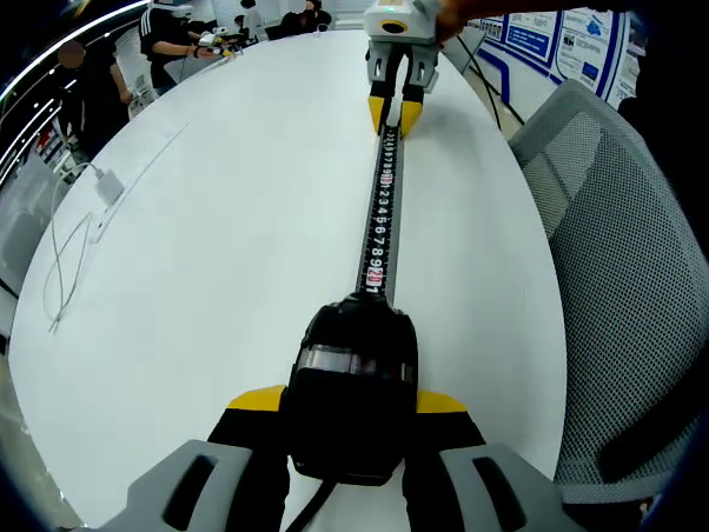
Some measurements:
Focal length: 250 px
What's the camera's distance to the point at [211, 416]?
130 mm.
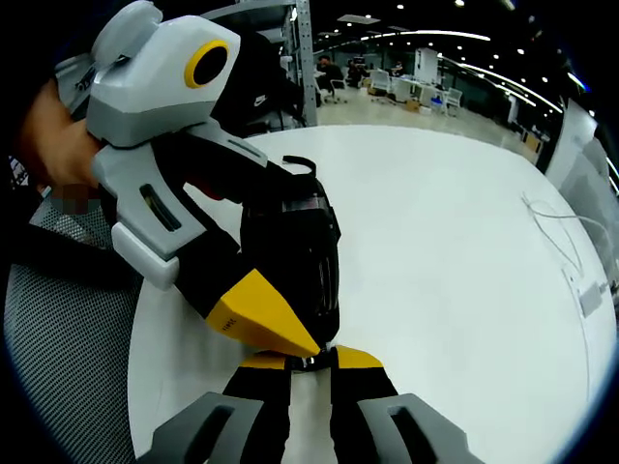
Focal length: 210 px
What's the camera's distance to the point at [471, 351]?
109 mm.
